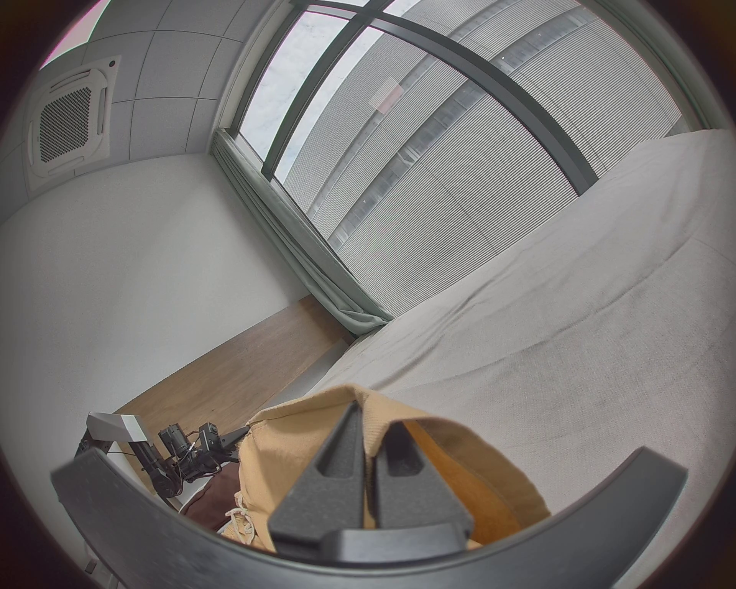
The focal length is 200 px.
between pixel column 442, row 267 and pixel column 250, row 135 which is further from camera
Pixel column 250, row 135

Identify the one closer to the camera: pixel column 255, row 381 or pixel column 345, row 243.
Pixel column 255, row 381

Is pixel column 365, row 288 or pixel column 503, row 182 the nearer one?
Pixel column 503, row 182

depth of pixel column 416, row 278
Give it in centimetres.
110.9 cm

